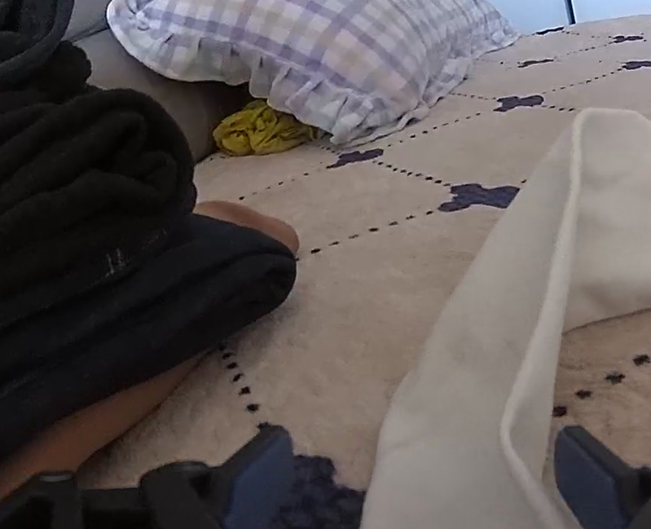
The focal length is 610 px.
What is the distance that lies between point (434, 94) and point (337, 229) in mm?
411

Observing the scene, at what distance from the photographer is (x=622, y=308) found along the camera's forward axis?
242 millimetres

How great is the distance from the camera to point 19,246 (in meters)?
0.21

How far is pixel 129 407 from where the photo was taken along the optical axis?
0.26 meters

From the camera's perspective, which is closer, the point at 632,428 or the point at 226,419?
the point at 632,428

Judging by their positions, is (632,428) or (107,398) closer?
(632,428)

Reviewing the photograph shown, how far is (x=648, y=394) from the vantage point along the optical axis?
7.59 inches

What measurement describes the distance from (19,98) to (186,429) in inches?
6.46

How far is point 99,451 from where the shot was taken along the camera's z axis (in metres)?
0.26

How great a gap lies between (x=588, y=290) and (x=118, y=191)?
202mm

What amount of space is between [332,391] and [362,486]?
5.9cm

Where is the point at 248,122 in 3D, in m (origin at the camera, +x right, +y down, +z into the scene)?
(-0.103, -0.182, 0.769)

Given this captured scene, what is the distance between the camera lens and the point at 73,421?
0.749 feet

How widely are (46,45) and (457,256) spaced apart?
0.810ft

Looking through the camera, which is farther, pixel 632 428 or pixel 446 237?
pixel 446 237

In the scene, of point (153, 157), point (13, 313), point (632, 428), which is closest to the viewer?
point (632, 428)

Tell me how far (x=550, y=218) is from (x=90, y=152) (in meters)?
0.19

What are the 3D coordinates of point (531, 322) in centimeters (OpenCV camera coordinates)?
(7.5, 2.1, 21.4)

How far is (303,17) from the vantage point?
696mm

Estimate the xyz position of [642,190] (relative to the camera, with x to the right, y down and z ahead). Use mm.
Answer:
(146, -36, 255)

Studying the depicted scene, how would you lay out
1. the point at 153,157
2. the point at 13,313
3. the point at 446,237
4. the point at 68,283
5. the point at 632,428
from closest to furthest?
the point at 632,428 < the point at 13,313 < the point at 68,283 < the point at 153,157 < the point at 446,237

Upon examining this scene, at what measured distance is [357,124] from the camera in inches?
26.19

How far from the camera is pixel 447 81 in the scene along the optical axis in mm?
802
